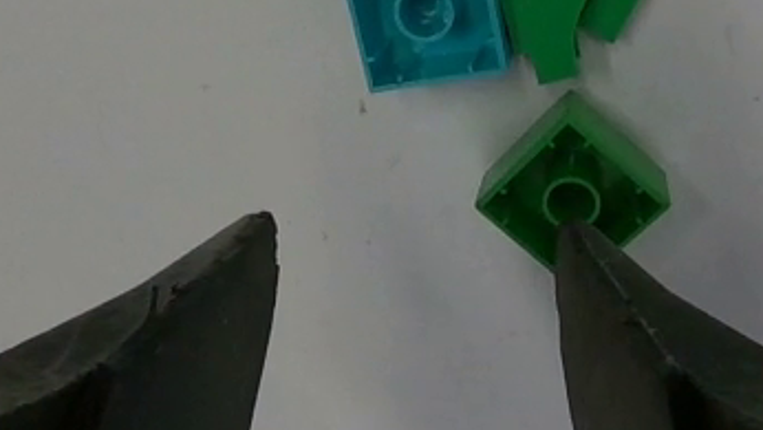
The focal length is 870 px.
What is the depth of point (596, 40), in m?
0.204
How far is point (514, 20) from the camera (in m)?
0.194
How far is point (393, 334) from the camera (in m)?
0.245
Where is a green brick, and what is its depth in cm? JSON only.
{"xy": [574, 166], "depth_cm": 19.7}
